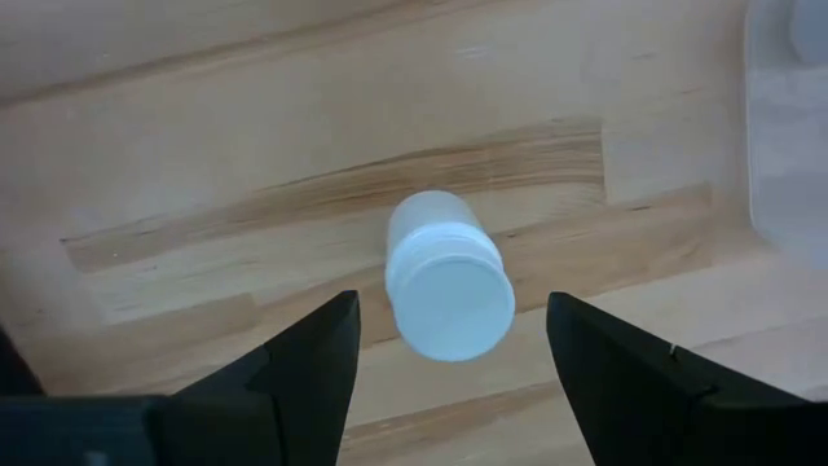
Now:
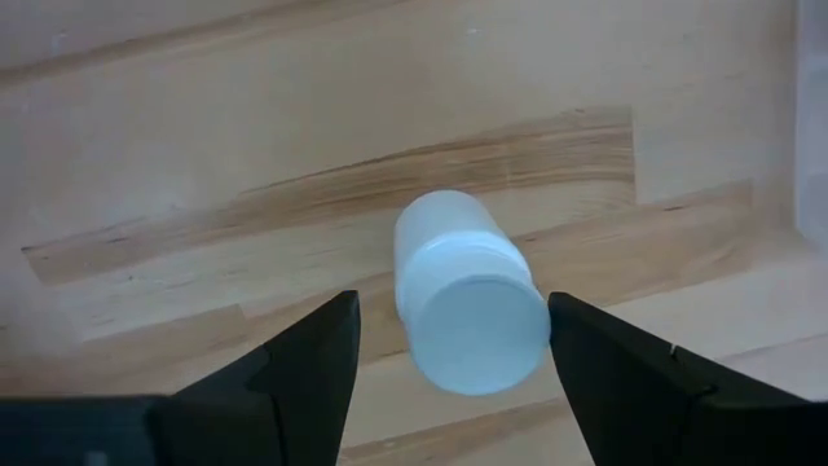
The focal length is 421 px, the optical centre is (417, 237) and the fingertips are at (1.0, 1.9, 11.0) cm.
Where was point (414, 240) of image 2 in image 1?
[402, 232]
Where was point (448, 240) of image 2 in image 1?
[429, 230]
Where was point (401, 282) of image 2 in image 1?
[390, 269]
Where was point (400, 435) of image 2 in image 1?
[396, 416]
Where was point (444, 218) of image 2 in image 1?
[429, 214]
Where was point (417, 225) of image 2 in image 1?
[405, 220]
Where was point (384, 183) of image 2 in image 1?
[380, 184]
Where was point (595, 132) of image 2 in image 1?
[569, 140]
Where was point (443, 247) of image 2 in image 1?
[425, 237]
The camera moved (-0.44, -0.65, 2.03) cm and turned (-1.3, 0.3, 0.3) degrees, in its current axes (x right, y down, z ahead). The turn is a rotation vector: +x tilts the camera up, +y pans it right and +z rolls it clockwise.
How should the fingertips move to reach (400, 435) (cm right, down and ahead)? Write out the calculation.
In image 1: (396, 416)
Lens distortion: small
With the camera's turn undone = (396, 416) rotated by (1.3, -0.3, -0.3) degrees = (395, 405)
Parallax in y = 405 - 435 = -30 px
Pixels from centre = 405 - 237 = 168 px
Depth = (focal length * move down - pixels from centre * move ahead) / parallax = (421 * (-0.65) - 168 * 2.03) / (-30) = (-273.65 - 341.04) / (-30) = -614.69 / (-30) = 20.5 cm
Right of the camera = (x - centre x) * depth / focal length = (400 - 417) * 20.5 / 421 = -0.8 cm
Down from the camera = (y - centre y) * depth / focal length = (435 - 237) * 20.5 / 421 = 9.6 cm
Offset = (right, down, depth) - fingertips = (-0.8, 9.6, 20.5) - (1.0, 1.9, 11.0) = (-1.8, 7.7, 9.5) cm
Would closing now pinch that exact spot? no
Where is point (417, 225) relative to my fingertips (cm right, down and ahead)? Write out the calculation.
In image 1: (405, 220)
Lens distortion: small
With the camera's turn undone = (405, 220) rotated by (1.3, -0.3, -0.3) degrees = (403, 210)
Parallax in y = 210 - 225 = -15 px
Pixels from centre = 210 - 237 = -27 px
Depth = (focal length * move down - pixels from centre * move ahead) / parallax = (421 * (-0.65) - (-27) * 2.03) / (-15) = (-273.65 - (-54.81)) / (-15) = -218.84 / (-15) = 14.6 cm
Right of the camera = (x - centre x) * depth / focal length = (417 - 417) * 14.6 / 421 = 0.0 cm
Down from the camera = (y - centre y) * depth / focal length = (225 - 237) * 14.6 / 421 = -0.4 cm
Offset = (right, down, depth) - fingertips = (0.0, -0.4, 14.6) - (1.0, 1.9, 11.0) = (-1.0, -2.3, 3.6) cm
Would closing now pinch that exact spot? no
